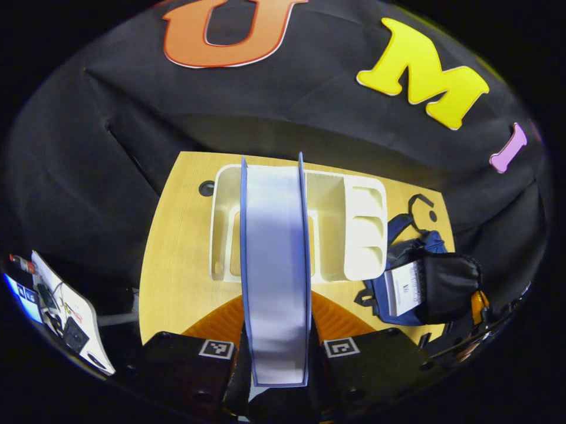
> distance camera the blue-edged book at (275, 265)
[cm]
10.7 centimeters
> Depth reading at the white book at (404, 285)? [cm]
40.2 centimeters
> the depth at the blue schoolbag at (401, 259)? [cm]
42.9 centimeters
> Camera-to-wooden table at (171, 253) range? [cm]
39.8 centimeters
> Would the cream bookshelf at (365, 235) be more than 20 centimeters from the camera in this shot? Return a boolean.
True
